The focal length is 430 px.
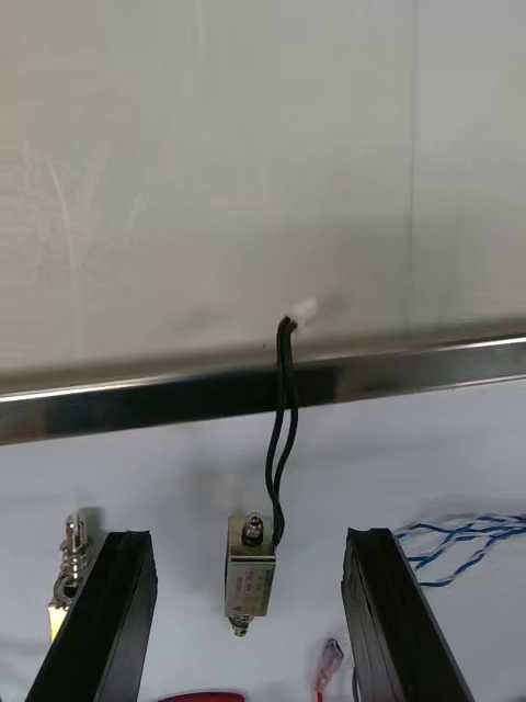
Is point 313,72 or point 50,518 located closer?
point 313,72

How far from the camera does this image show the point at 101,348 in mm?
121

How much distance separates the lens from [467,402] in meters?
0.14

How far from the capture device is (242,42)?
10.7 cm

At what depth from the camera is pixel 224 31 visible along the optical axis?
105mm

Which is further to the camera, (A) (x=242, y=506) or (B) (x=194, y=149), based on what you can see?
(A) (x=242, y=506)

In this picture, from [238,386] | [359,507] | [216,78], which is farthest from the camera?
[359,507]

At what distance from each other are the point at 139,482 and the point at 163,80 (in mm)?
112

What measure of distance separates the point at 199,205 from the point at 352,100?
0.162 feet

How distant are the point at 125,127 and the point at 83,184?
0.058ft

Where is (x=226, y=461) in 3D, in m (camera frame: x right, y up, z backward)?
(-0.008, -0.038, -0.135)

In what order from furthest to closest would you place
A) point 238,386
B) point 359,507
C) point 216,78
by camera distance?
point 359,507
point 238,386
point 216,78

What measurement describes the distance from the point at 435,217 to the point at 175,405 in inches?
3.71

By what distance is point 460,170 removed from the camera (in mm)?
124

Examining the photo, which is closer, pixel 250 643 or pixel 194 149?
pixel 194 149

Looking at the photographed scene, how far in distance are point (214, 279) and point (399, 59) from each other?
76mm

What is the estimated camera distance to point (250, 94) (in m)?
0.11

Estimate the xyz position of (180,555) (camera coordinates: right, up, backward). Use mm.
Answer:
(-24, -71, -142)

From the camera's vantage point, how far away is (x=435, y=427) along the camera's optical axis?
0.474ft

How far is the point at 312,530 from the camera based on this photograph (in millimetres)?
148

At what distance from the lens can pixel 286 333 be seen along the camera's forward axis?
0.415 feet

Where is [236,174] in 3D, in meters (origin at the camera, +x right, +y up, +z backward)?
(-0.004, 0.044, -0.115)

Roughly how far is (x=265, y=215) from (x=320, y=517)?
0.10 m
